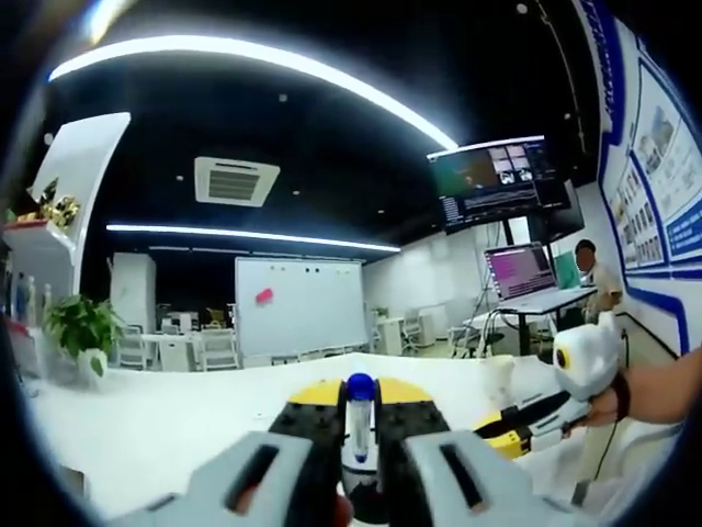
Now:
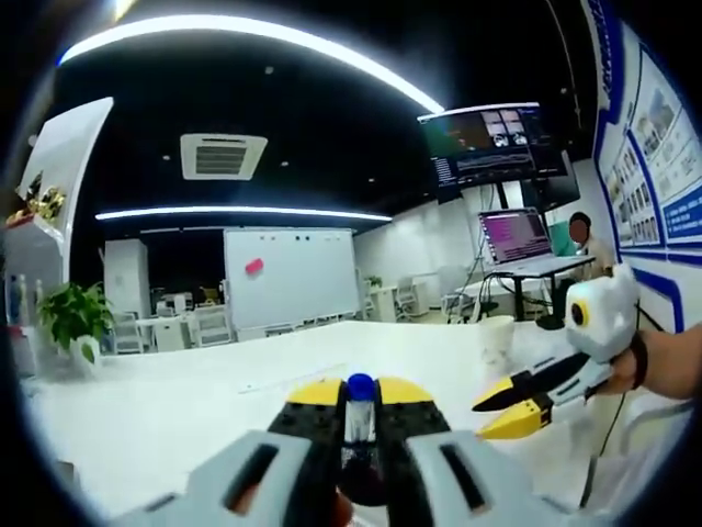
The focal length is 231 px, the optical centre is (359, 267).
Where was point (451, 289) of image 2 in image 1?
[458, 321]
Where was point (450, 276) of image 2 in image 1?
[457, 307]
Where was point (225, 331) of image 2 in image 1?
[230, 354]
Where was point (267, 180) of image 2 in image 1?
[278, 207]
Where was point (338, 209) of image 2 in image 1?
[347, 239]
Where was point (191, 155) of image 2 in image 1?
[204, 178]
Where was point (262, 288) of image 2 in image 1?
[271, 316]
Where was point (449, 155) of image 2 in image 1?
[457, 193]
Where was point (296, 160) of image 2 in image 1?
[308, 190]
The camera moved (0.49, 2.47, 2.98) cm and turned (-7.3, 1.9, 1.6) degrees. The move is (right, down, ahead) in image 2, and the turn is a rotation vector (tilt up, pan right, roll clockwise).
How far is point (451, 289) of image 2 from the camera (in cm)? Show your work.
Same point in image 1: (458, 321)
Lens distortion: too large to triangulate
Estimated depth ≈ 285.0 cm
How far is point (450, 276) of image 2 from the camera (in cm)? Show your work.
Same point in image 1: (457, 307)
Lens distortion: too large to triangulate
Estimated depth ≈ 290.7 cm
